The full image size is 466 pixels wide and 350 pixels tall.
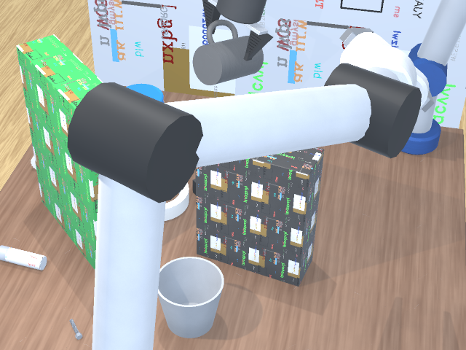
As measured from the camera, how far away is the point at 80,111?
1.927 feet

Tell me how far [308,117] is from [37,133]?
63.1 cm

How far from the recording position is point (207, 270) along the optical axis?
3.673 feet

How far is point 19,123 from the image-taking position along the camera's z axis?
2.588m

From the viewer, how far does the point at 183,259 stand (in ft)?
3.665

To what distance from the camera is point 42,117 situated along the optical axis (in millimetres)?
1156

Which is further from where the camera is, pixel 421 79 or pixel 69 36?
pixel 69 36

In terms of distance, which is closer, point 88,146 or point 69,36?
point 88,146

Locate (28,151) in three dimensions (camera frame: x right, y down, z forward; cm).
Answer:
(-34.8, -4.0, 141.8)

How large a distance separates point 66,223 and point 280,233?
32.9cm

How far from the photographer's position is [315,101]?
0.686 m

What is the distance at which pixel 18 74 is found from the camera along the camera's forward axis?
281.0 cm

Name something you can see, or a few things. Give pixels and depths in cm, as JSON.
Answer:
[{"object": "box", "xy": [261, 213], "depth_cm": 112.9}]

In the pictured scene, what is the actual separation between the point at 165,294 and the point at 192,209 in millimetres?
220

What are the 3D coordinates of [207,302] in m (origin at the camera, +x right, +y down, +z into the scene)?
(-0.032, 0.161, 1.056)

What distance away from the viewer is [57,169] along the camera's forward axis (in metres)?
1.181

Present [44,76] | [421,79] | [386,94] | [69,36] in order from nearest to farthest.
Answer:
[386,94] → [421,79] → [44,76] → [69,36]

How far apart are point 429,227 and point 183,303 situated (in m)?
0.408
